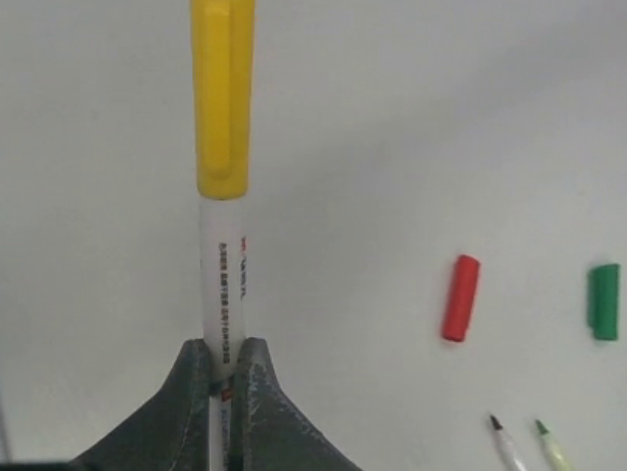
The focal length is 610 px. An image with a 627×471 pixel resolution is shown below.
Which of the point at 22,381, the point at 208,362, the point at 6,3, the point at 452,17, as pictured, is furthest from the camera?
the point at 452,17

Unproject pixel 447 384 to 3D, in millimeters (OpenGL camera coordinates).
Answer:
(64, -72, -295)

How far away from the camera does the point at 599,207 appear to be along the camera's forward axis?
0.36 m

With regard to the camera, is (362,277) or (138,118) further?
(362,277)

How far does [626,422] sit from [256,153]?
9.44 inches

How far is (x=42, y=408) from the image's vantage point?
0.23 meters

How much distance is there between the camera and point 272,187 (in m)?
0.28

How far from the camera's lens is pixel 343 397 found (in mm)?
273

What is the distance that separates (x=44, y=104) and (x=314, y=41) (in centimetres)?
13.7

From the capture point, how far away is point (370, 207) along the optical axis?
0.989ft

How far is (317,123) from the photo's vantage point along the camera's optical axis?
301 millimetres

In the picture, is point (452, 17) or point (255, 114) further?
point (452, 17)

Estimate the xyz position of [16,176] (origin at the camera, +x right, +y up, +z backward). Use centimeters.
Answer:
(-12.4, 2.5, -24.2)

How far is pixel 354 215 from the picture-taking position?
0.30m

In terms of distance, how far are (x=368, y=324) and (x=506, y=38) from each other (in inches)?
7.57

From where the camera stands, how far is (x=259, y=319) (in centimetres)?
26.7

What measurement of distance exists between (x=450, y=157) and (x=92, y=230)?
187 millimetres

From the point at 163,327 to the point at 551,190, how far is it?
0.23 m

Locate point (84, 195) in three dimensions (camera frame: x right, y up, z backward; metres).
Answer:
(-0.098, 0.017, -0.251)

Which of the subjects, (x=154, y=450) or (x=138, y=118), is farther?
(x=138, y=118)

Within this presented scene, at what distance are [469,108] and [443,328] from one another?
0.12m

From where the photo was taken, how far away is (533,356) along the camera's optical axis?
31.7 cm

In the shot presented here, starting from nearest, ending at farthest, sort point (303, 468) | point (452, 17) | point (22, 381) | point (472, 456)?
point (303, 468) < point (22, 381) < point (472, 456) < point (452, 17)
